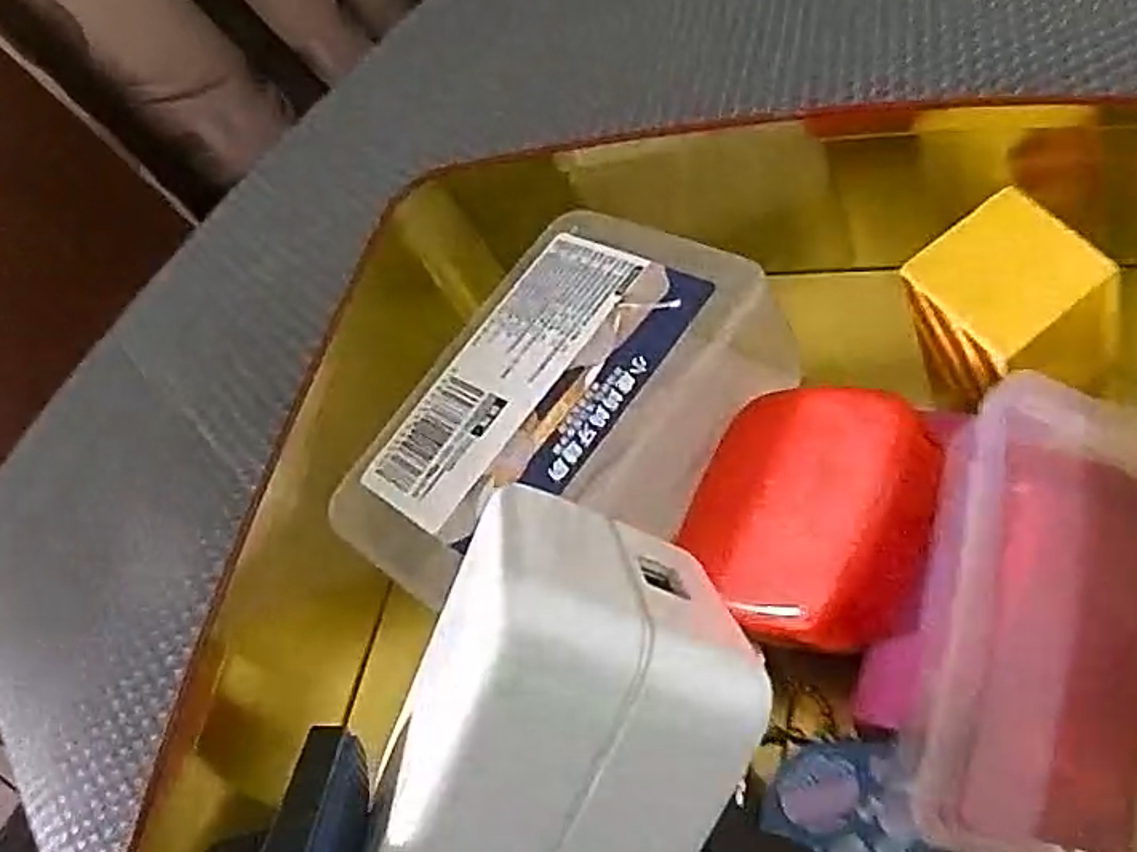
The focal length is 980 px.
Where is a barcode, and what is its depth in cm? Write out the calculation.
Pixel: (453, 408)
Edge pixels: (398, 490), (476, 385)
Apparent size = sqrt((476 - 398)^2 + (490 - 385)^2) = 131 px
Physical size ≈ 2.6 cm
Distance from the camera = focal length * physical size / apparent size = 980 * 2.6 / 131 = 19.5 cm
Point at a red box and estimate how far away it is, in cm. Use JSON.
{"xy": [817, 494], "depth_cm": 15.0}
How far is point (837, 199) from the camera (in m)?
0.18
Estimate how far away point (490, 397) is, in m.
0.19
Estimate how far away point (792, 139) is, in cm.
17.6
